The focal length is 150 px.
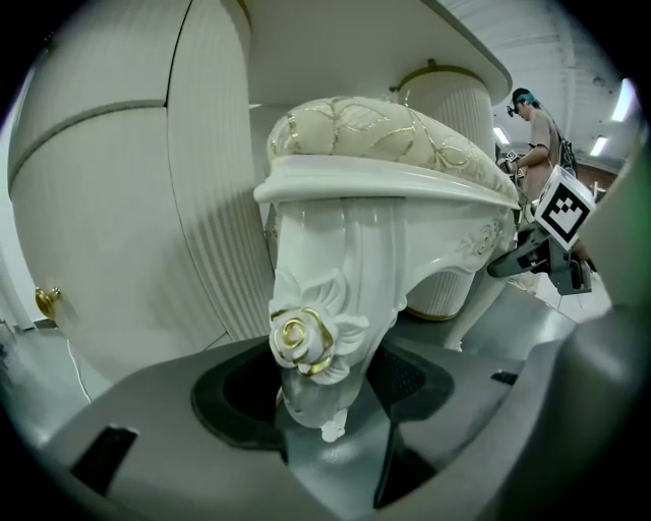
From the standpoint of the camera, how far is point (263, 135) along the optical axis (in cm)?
45.0
